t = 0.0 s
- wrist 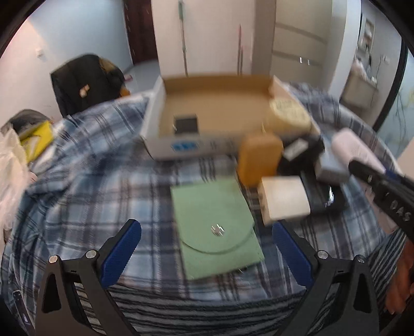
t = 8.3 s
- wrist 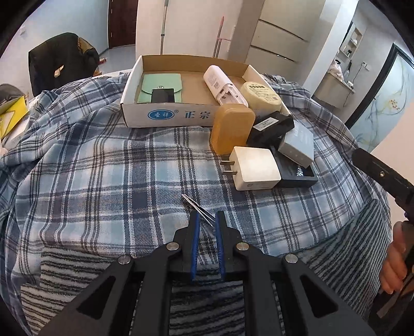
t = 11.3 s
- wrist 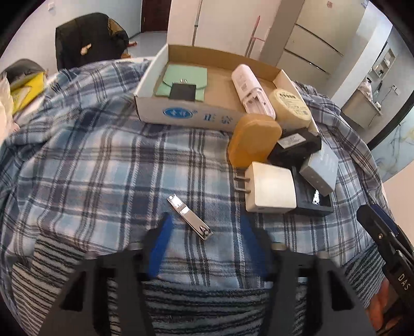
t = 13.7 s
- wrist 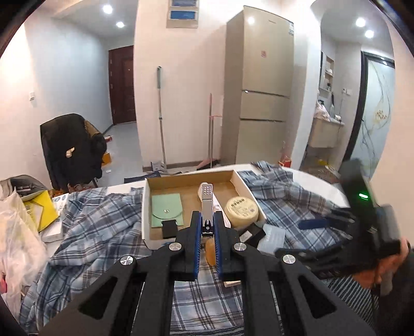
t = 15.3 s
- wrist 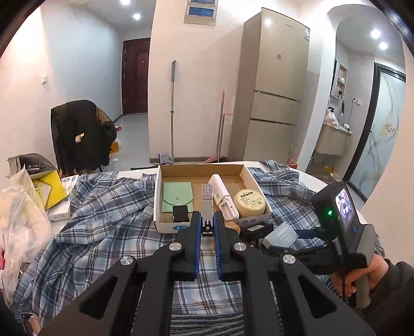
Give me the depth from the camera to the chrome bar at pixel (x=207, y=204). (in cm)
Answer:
12.6 centimeters
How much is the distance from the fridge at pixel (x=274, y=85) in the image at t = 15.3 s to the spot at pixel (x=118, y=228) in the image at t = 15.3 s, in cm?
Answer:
141.0 centimeters
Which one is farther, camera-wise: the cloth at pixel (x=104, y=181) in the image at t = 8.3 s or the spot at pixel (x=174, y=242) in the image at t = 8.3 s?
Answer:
The cloth at pixel (x=104, y=181) in the image at t = 8.3 s
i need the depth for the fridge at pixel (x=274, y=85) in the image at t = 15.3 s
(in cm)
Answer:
110.2 centimeters
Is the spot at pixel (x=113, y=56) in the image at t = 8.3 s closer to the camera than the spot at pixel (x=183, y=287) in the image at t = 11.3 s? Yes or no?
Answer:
No
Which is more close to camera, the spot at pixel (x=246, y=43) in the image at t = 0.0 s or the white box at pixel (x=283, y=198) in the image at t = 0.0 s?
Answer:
The white box at pixel (x=283, y=198) in the image at t = 0.0 s
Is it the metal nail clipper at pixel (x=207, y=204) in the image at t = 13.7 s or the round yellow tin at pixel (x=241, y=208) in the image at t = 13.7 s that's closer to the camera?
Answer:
The metal nail clipper
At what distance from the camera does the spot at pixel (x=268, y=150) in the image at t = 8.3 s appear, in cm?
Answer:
17.9 centimeters
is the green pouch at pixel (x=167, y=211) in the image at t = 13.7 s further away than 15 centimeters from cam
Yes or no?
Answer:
Yes
